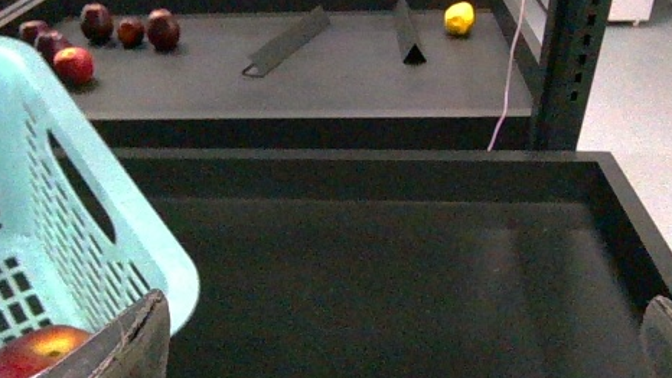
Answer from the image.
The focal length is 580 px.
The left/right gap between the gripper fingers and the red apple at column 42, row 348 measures 0.219 m left.
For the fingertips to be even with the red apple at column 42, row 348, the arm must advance 0.198 m.
